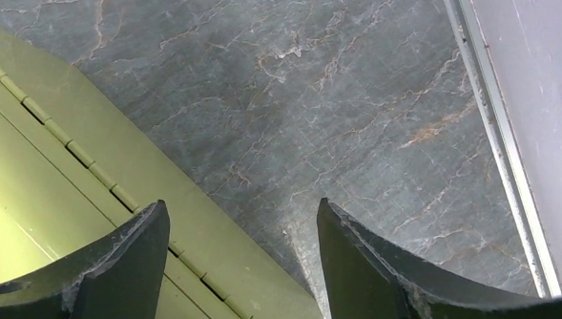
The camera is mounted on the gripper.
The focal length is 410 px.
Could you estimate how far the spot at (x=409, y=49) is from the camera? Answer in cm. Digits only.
34.4

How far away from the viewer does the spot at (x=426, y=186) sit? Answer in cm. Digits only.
34.5

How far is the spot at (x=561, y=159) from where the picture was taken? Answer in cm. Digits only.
34.6

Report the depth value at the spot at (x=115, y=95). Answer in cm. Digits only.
32.7

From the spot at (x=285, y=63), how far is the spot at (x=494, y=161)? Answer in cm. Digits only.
18.8

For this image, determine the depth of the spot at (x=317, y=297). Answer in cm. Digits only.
33.8

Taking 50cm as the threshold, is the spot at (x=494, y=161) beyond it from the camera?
No

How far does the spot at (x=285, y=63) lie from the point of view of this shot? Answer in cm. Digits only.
33.7

